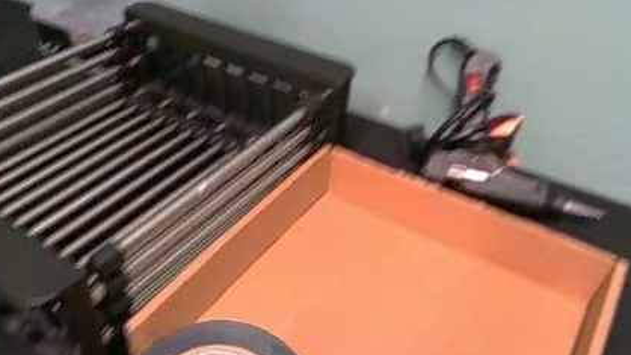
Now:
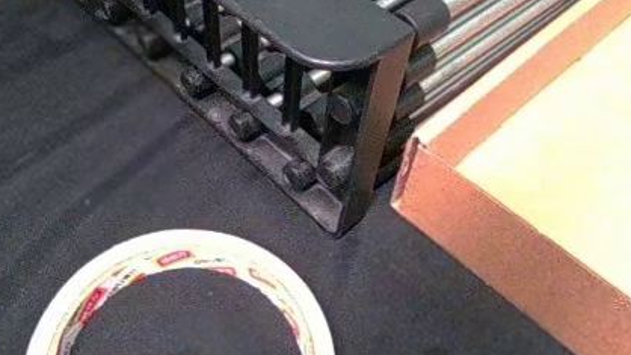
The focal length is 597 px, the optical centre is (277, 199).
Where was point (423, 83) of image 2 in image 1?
[129, 291]
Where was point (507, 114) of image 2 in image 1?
[219, 290]
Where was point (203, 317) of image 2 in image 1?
out of view
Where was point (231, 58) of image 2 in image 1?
hidden
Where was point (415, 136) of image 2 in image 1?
[126, 327]
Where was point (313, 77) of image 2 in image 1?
hidden
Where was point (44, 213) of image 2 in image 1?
out of view
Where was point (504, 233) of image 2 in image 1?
out of view
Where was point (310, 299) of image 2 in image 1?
out of view
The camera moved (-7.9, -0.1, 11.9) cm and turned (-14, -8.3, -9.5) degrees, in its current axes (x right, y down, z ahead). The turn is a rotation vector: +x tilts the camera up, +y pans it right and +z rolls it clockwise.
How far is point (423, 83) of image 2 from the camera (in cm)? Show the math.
Match in image 1: (129, 291)
Lens distortion: small
With the camera's turn undone = (129, 291) rotated by (14, 8.3, 9.5) degrees = (218, 126)
Parallax in x = 218 − 423 = -205 px
Pixels from centre = 218 − 277 = -59 px
Depth = (focal length × move right − pixels from centre × move ahead) ÷ parallax = (597 × (-7.9) − (-59) × 11.9) ÷ (-205) = (-4716.3 − (-702.1)) ÷ (-205) = -4014.2 ÷ (-205) = 19.6 cm
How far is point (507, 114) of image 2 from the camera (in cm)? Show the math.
Match in image 1: (219, 290)
Lens distortion: small
With the camera's turn undone = (219, 290) rotated by (14, 8.3, 9.5) degrees = (304, 140)
Parallax in x = 304 − 507 = -203 px
Pixels from centre = 304 − 277 = 27 px
Depth = (focal length × move right − pixels from centre × move ahead) ÷ parallax = (597 × (-7.9) − 27 × 11.9) ÷ (-203) = (-4716.3 − 321.3) ÷ (-203) = -5037.6 ÷ (-203) = 24.8 cm
